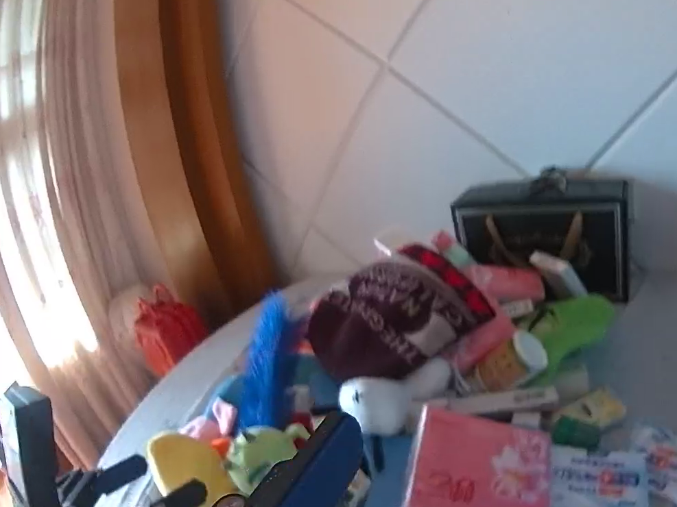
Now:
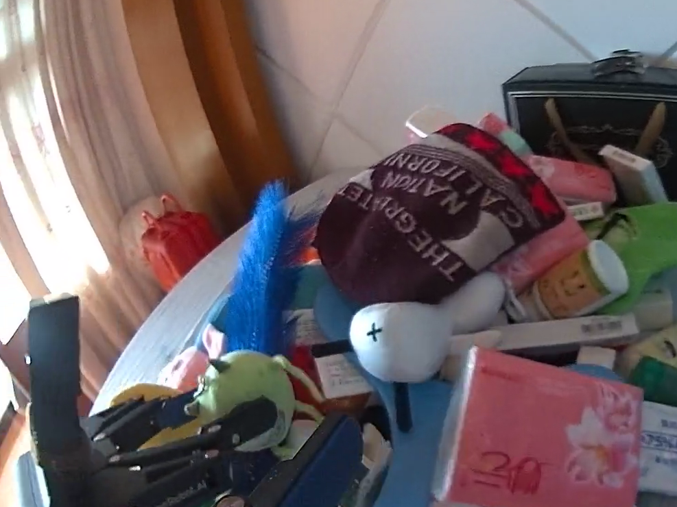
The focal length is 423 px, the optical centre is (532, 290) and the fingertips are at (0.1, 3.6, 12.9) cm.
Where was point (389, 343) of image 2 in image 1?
[368, 406]
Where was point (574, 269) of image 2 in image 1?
[503, 353]
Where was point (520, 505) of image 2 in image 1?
out of view
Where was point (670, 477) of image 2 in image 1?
[582, 502]
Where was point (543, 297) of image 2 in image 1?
[482, 375]
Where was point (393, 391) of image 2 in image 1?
[371, 442]
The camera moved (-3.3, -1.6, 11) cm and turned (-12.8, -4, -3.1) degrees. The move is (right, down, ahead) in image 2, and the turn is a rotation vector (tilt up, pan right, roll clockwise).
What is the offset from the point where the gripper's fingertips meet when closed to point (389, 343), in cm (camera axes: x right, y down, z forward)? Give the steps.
Same point in image 1: (368, 406)
Lens distortion: too large to triangulate
Depth by eye: about 26.0 cm
Right of the camera: about -9.2 cm
Down from the camera: about 3.4 cm
Offset = (right, down, depth) - fingertips = (-9.2, 3.4, 26.0) - (0.1, 3.6, 12.9) = (-9.3, -0.2, 13.1) cm
Between the fingers? no
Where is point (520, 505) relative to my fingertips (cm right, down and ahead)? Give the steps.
Same point in image 1: out of view, so can't triangulate
Depth by eye: about 18.7 cm
Right of the camera: about -0.5 cm
Down from the camera: about 10.5 cm
Offset = (right, down, depth) - fingertips = (-0.5, 10.5, 18.7) - (0.1, 3.6, 12.9) = (-0.6, 6.9, 5.8) cm
Between the fingers? no
